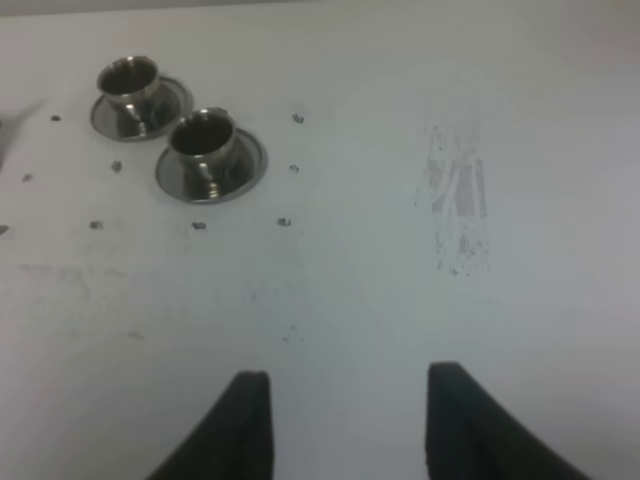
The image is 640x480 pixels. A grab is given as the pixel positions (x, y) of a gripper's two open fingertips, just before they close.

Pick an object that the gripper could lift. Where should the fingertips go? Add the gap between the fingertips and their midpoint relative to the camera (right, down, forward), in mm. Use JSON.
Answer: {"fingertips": [[161, 180], [262, 156]], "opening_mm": 88, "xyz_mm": [-91, -65, 518]}

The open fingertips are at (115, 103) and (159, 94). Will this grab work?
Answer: No

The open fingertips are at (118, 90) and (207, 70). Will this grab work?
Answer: No

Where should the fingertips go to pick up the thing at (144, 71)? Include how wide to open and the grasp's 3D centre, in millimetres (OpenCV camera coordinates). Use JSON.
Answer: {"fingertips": [[96, 113], [178, 86]], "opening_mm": 82, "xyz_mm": [-174, -139, 588]}

